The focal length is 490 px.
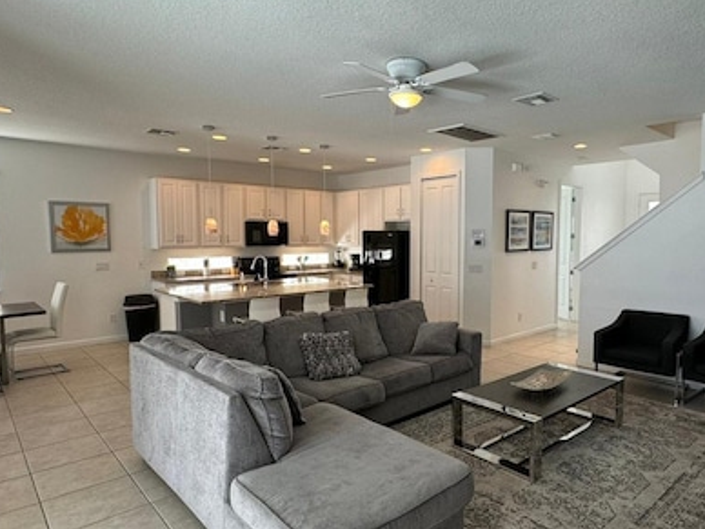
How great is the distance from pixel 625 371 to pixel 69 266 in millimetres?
7067

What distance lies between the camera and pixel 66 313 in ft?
23.2

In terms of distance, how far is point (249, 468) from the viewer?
88.5 inches

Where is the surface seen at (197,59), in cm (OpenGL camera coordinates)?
(-98, 134, -338)

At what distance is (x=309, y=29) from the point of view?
2808mm

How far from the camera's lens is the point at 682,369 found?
12.8ft

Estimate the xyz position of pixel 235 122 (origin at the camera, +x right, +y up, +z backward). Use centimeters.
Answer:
(-115, 145, -524)

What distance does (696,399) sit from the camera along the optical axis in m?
4.17

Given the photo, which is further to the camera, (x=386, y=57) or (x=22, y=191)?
(x=22, y=191)

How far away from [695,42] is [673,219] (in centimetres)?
233

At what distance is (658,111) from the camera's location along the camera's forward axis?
414 centimetres

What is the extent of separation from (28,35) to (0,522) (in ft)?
8.83

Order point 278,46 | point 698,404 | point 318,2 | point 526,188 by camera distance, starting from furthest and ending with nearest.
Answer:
point 526,188 > point 698,404 > point 278,46 > point 318,2

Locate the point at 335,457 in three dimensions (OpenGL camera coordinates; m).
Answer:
(-0.06, -0.89, -2.28)

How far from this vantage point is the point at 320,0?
2.46 m

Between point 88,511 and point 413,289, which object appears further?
point 413,289

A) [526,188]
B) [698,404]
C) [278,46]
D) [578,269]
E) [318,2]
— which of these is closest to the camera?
[318,2]

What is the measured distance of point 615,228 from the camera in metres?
7.60

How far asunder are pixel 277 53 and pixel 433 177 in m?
3.88

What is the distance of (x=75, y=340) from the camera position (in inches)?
281

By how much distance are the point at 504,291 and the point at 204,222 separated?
4.54 meters

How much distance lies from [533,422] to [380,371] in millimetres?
1319

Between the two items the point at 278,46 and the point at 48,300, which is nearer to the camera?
the point at 278,46
